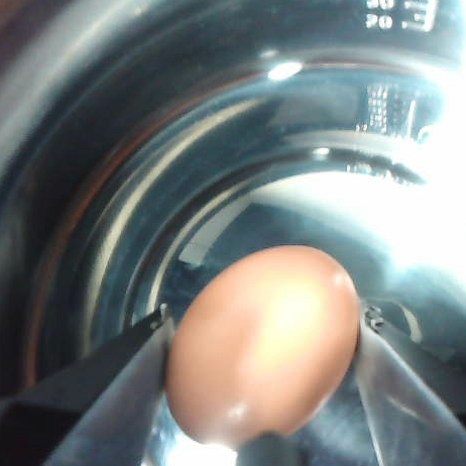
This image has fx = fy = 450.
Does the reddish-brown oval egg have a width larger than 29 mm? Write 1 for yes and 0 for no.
1
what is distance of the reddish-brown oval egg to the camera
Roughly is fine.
Approximately 103 mm.
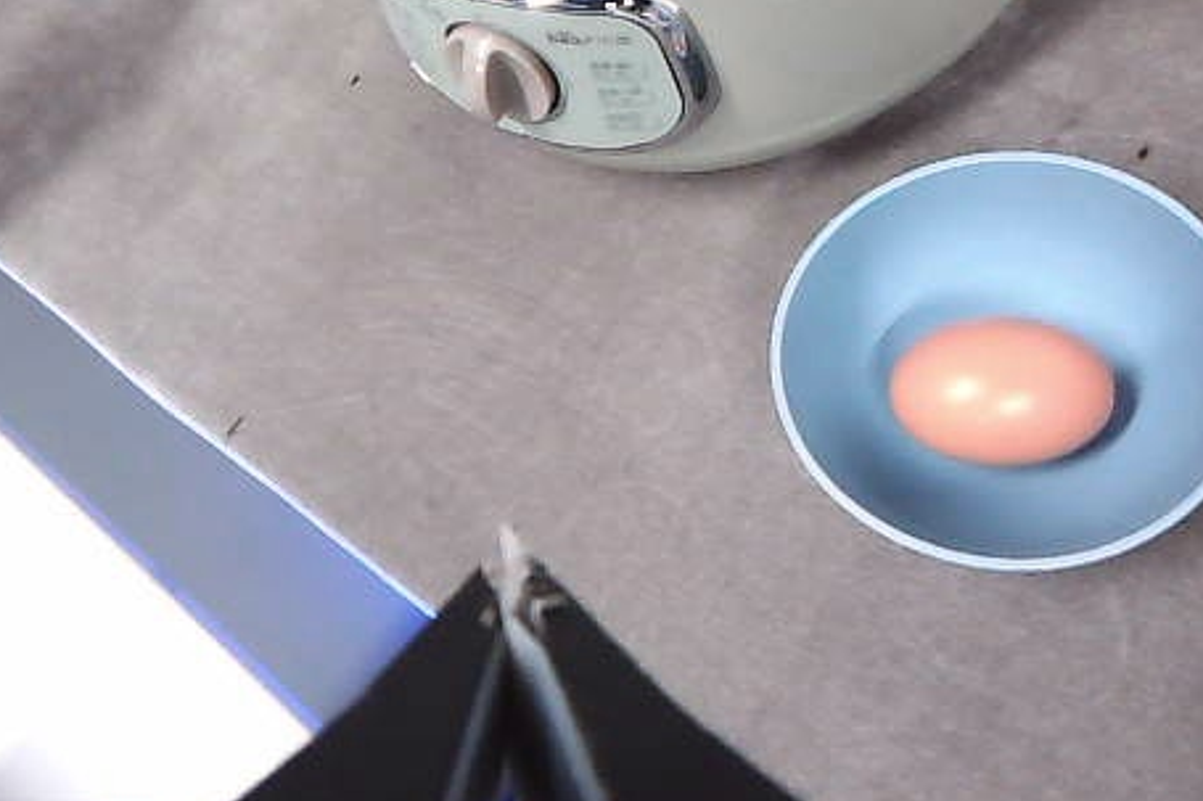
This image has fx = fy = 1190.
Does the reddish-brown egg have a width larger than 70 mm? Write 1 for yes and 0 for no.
0
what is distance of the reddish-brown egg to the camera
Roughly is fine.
Approximately 332 mm.
